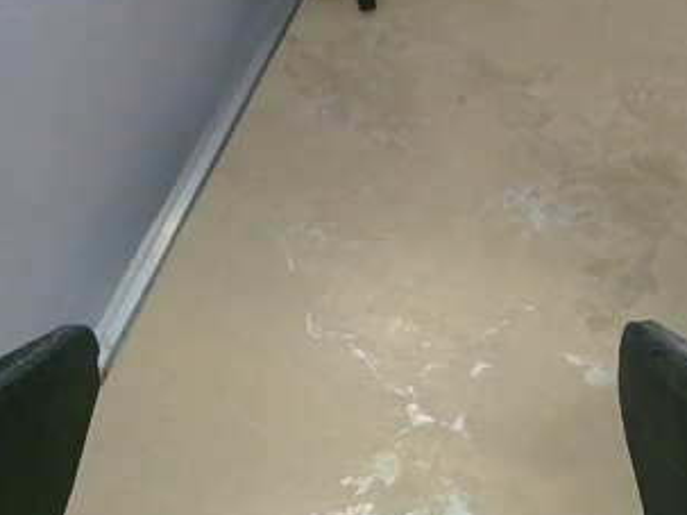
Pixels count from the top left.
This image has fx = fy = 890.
From where this photo was taken, how far away is pixel (14, 491)?
A. 72.0 cm B. 39.8 cm C. 12.2 cm D. 22.0 cm
=> C
Pixel (137, 252) vs pixel (5, 409), which is nearer the lens?
A. pixel (5, 409) B. pixel (137, 252)
=> A
Estimate depth: pixel (168, 484).
A. 53.3 cm B. 38.0 cm
=> A
Using depth, how far is pixel (5, 409) from pixel (168, 484)?
A. 248.0 cm B. 77.4 cm C. 43.3 cm D. 138.6 cm
=> C
From this vantage point, how far off is pixel (168, 359)?
A. 109.7 cm B. 56.5 cm
=> B
how far away is pixel (656, 35) from the camera in this shot
A. 21.7 cm B. 45.0 cm C. 31.2 cm D. 64.9 cm
=> D
Next, the distance between pixel (168, 359) and pixel (382, 112).
A. 35.9 cm B. 22.7 cm
=> B
What is the distance between the camera and pixel (382, 112)?
A. 63.3 cm B. 130.6 cm
=> A
